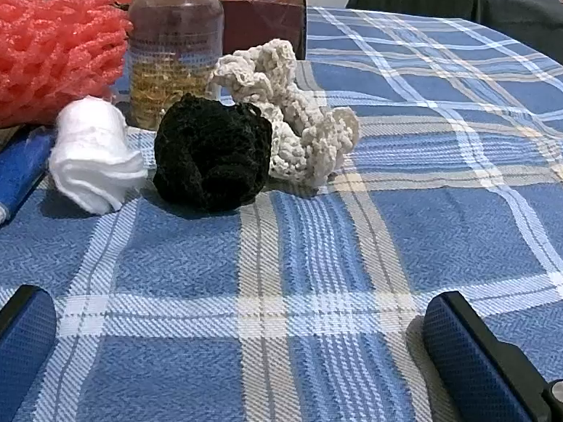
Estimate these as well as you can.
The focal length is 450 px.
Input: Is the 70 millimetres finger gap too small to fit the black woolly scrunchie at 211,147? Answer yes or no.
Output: no
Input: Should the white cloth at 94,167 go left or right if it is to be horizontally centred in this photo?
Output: right
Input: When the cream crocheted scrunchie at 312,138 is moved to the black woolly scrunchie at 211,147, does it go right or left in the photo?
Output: left
